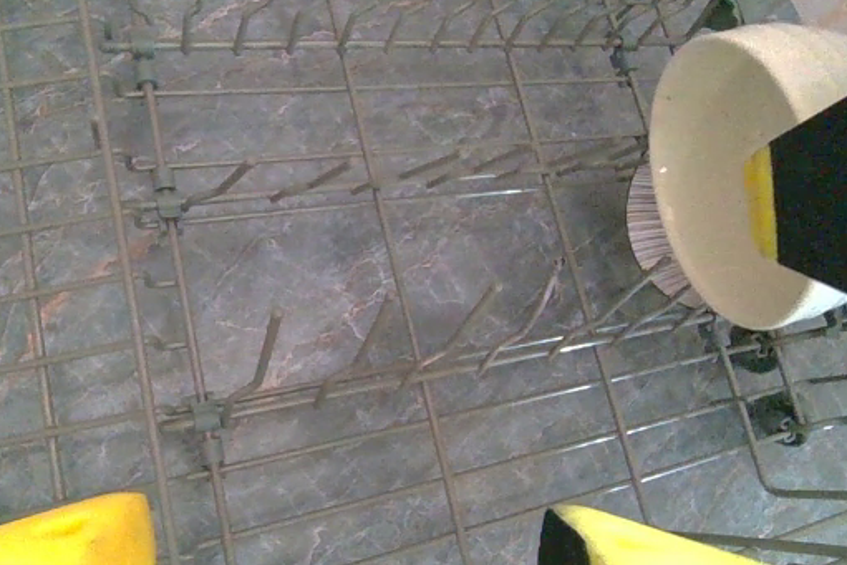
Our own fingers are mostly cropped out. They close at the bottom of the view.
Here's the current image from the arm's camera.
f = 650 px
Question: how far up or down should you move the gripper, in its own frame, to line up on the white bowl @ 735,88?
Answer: 3.8 cm up

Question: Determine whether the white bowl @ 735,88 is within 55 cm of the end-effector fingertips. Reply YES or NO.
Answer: YES

